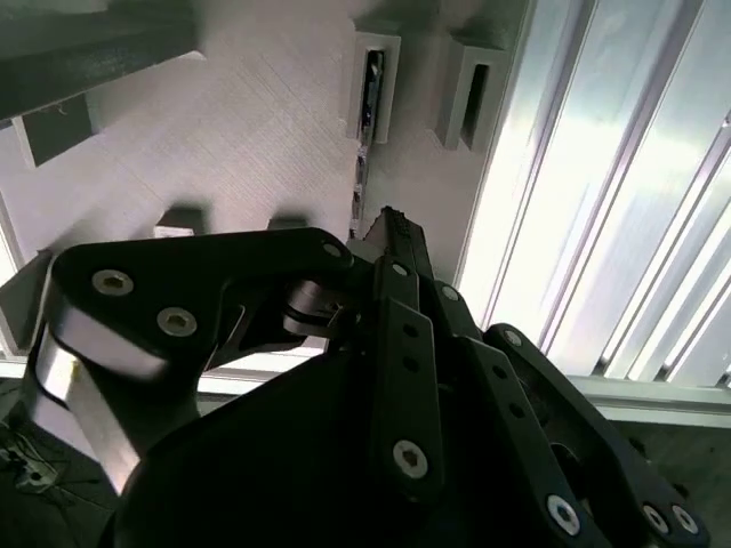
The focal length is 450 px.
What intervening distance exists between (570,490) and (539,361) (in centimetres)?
4.9

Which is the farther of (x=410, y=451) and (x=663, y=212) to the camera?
(x=663, y=212)

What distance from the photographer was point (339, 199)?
0.198 metres

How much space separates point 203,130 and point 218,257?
0.106m

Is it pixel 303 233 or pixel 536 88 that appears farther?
pixel 536 88

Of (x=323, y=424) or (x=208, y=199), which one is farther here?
(x=208, y=199)

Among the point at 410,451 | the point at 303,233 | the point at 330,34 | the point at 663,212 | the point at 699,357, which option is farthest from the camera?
the point at 699,357

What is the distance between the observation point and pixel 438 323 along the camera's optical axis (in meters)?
0.116

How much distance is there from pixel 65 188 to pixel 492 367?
0.630 feet

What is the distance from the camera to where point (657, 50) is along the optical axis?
0.172 m

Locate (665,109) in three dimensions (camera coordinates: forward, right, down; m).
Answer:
(0.184, 0.124, -0.066)

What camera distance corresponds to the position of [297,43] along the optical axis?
0.537 ft

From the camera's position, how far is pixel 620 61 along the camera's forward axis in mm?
174

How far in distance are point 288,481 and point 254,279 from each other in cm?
4.5

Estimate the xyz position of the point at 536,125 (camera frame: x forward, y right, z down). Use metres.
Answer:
(0.187, 0.071, -0.060)

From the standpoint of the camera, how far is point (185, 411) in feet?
0.245

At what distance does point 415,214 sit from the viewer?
0.202 meters

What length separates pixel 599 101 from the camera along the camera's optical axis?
0.596ft

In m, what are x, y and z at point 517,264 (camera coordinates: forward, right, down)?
(0.223, 0.076, -0.003)

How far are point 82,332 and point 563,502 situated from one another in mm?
80

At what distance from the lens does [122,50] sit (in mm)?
115

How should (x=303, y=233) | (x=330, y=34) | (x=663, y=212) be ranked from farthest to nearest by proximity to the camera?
(x=663, y=212) → (x=330, y=34) → (x=303, y=233)

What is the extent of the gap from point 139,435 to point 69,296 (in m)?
0.025
